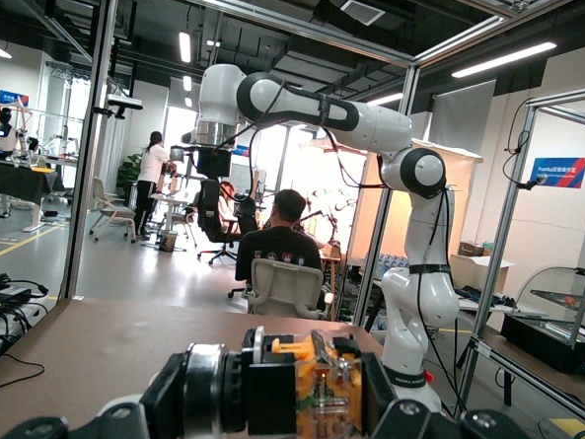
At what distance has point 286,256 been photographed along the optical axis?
2.359 metres

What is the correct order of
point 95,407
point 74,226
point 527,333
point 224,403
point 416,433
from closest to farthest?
point 416,433, point 224,403, point 95,407, point 74,226, point 527,333

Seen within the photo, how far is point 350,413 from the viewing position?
5.10 inches

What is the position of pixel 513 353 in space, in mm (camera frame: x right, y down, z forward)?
(1030, 626, 1742)

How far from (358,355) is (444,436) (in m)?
0.042

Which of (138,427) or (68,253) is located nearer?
(138,427)

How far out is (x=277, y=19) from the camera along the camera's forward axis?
1413 mm

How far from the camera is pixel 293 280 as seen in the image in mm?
2233

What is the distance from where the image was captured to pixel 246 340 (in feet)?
0.464

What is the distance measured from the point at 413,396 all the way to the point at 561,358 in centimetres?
112.8

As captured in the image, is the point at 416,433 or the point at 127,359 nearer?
the point at 416,433

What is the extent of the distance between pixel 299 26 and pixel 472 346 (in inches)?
64.92

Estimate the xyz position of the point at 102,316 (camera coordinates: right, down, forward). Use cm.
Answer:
(-63.0, 32.0, 126.7)

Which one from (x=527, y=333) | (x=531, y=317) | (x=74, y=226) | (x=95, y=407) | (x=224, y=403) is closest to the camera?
(x=224, y=403)

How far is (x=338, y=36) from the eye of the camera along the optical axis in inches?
57.07

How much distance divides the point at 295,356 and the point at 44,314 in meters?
1.333

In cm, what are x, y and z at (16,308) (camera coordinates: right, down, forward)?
(-81.8, 26.3, 113.6)

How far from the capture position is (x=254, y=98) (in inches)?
30.52

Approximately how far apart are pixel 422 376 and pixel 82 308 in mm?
1100

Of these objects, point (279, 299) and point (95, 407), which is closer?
point (95, 407)

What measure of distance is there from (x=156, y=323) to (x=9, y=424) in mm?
590

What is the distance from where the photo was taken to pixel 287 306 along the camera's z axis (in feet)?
7.341

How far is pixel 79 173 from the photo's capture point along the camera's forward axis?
1.272 metres
